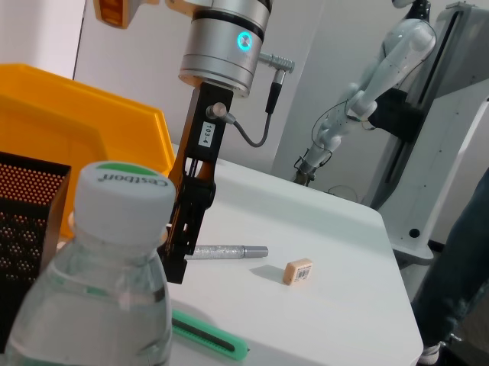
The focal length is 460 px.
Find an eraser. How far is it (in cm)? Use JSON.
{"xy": [298, 271], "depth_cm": 47.8}
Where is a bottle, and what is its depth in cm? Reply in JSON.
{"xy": [106, 275], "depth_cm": 15.3}
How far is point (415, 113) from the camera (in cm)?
190.2
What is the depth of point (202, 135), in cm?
32.7
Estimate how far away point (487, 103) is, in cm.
182.3
